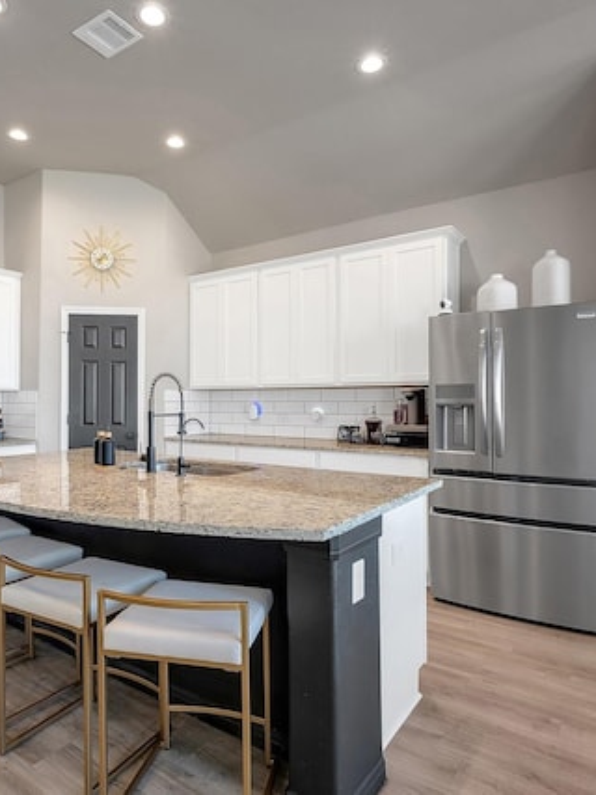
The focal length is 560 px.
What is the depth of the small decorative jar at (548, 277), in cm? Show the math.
Edge pixels: (551, 249), (551, 306)
Physical size ≈ 33.8 cm
Size in pixels = 306 − 249 = 57 px
Depth = focal length × physical size / size in pixels = 560 × 33.8 / 57 = 332.1 cm
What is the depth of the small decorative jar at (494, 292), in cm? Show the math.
Edge pixels: (476, 293), (517, 293)
Physical size ≈ 26.2 cm
Size in pixels = 517 − 476 = 41 px
Depth = focal length × physical size / size in pixels = 560 × 26.2 / 41 = 357.9 cm
